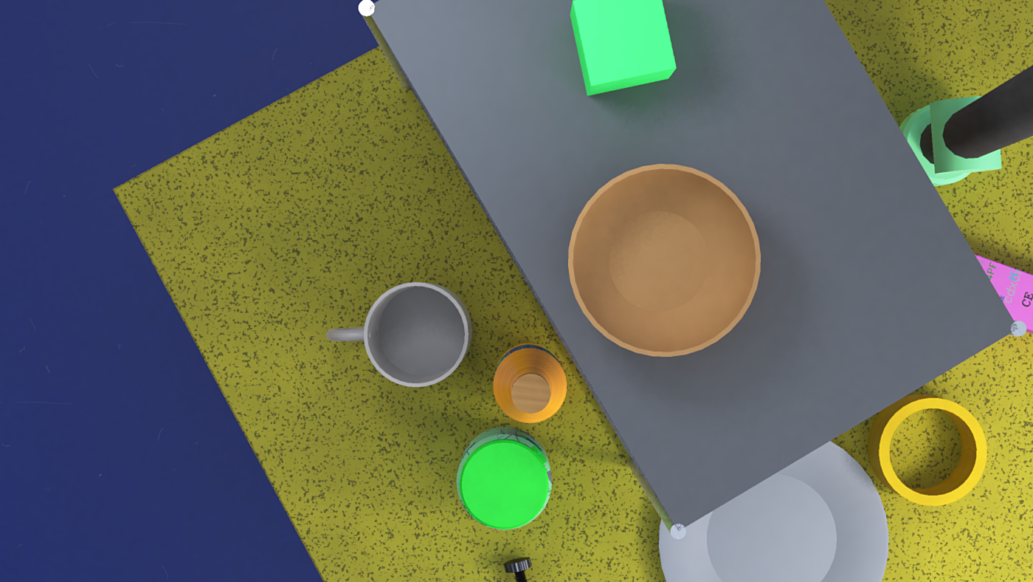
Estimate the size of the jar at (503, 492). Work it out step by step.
True size: about 8.6 cm
Edge pixels: (503, 427), (503, 529)
Size in the image = 529 - 427 = 102 px
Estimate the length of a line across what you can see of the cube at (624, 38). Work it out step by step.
True size: about 5.7 cm
Edge pixels: (578, 48), (668, 29)
Size in the image = sqrt((668 - 578)^2 + (48 - 29)^2) = 92 px
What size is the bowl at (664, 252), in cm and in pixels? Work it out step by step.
True size: about 12.0 cm
Edge pixels: (664, 164), (664, 356)
Size in the image = 356 - 164 = 192 px
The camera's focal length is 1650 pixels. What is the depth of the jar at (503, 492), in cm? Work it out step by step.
Distance = focal length * true size / size in the image = 1650 * 8.6 / 102 = 139.1 cm
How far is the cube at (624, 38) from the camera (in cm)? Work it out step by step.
Distance = focal length * true size / size in the image = 1650 * 5.7 / 92 = 102.2 cm
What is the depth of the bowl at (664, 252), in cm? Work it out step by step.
Distance = focal length * true size / size in the image = 1650 * 12.0 / 192 = 103.1 cm
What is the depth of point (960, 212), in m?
1.476
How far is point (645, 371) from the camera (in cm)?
106.6
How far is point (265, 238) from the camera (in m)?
1.476
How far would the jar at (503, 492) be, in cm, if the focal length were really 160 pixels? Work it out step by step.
Distance = focal length * true size / size in the image = 160 * 8.6 / 102 = 13.5 cm
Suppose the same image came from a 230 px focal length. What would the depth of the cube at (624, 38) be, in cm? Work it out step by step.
Distance = focal length * true size / size in the image = 230 * 5.7 / 92 = 14.2 cm
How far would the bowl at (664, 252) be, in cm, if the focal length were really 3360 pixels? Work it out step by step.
Distance = focal length * true size / size in the image = 3360 * 12.0 / 192 = 210.0 cm
